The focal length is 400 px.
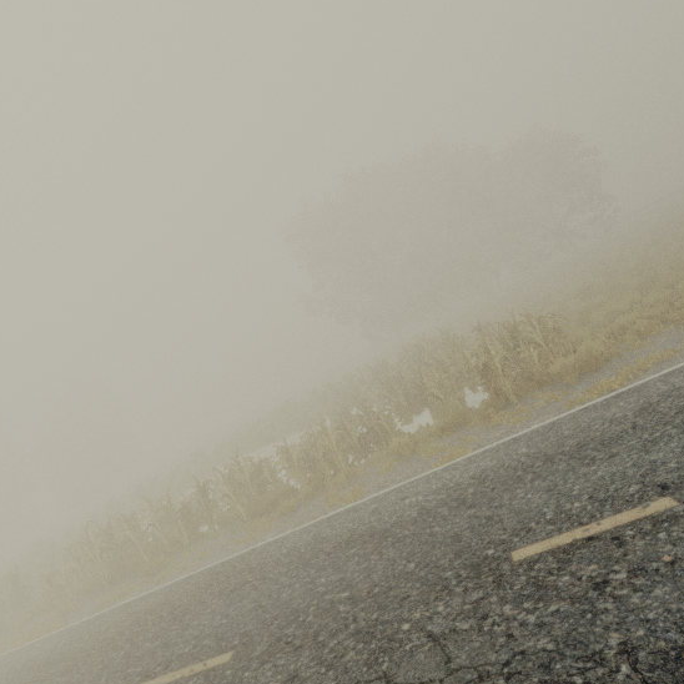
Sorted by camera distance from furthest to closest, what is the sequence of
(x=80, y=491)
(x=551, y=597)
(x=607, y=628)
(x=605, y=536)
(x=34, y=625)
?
(x=80, y=491), (x=34, y=625), (x=605, y=536), (x=551, y=597), (x=607, y=628)

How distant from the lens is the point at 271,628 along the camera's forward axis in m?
5.70

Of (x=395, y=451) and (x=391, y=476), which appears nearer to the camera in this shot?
(x=391, y=476)

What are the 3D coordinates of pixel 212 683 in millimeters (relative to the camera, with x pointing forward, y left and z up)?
(5192, 1694, -4467)

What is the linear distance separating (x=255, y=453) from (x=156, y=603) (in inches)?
731

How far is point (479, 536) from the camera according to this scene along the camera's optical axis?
534 cm

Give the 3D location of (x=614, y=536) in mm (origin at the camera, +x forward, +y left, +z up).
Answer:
(4220, -2826, -2011)

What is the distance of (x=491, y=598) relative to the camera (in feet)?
13.9

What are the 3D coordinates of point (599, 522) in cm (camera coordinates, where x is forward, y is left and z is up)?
(451, -285, -200)

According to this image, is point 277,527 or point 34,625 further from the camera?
point 34,625

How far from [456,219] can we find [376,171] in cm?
995

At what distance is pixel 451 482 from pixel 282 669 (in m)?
3.96

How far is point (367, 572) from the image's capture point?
5.85 meters

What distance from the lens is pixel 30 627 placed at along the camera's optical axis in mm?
13180

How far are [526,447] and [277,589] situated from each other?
4941 mm

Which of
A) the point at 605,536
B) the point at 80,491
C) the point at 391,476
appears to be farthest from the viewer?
the point at 80,491

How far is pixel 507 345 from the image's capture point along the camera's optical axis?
11.7m

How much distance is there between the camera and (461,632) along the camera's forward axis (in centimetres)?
404

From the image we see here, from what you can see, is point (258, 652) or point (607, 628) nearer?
point (607, 628)
